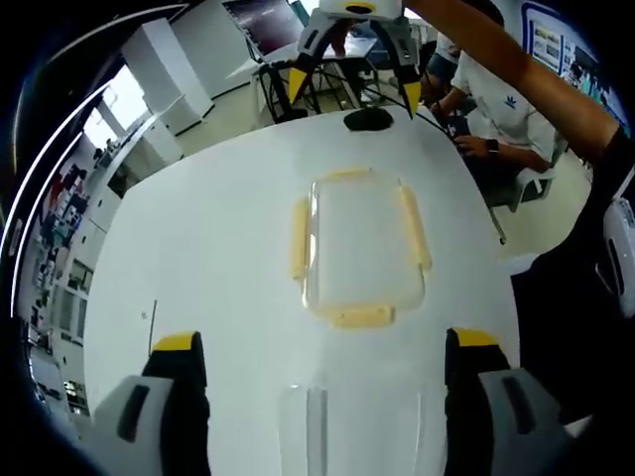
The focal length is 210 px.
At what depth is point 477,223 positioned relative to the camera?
0.746ft

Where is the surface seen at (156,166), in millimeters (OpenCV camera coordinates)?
(-2125, -906, 1931)

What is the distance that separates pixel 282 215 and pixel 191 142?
3.141m

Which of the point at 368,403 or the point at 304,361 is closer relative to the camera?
the point at 368,403

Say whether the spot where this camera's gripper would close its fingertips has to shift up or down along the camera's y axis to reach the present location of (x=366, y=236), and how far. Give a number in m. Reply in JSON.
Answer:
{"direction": "up", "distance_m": 0.051}

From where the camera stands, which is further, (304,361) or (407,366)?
(304,361)

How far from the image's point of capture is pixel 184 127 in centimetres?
285.5

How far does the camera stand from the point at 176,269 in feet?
1.015

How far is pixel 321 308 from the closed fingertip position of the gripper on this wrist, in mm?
105

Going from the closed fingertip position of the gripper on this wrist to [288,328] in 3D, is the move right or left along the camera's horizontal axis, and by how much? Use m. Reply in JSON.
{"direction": "left", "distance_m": 0.037}

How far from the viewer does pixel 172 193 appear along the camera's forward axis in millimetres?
442

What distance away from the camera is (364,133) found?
36.6 cm

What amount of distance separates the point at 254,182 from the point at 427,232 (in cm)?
29.9

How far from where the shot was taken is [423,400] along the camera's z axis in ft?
0.489

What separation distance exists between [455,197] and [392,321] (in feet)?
0.642

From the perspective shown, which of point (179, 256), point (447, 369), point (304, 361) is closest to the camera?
point (447, 369)

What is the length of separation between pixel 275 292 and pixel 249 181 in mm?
223

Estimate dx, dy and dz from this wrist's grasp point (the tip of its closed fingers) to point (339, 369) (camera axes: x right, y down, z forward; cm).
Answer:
(2.1, 8.9, 6.5)

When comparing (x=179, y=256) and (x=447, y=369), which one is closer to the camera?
(x=447, y=369)

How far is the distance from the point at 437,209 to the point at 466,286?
0.362 feet

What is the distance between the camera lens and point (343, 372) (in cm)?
18.6

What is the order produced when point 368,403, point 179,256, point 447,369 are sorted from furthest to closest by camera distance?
point 179,256
point 368,403
point 447,369

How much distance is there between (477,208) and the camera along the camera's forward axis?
237mm

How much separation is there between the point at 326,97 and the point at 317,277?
2370mm

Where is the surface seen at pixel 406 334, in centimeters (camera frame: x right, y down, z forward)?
(8.8, 10.3, 19.1)

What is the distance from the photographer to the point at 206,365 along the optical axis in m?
0.215

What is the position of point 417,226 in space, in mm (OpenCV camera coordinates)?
(116, -13, 239)
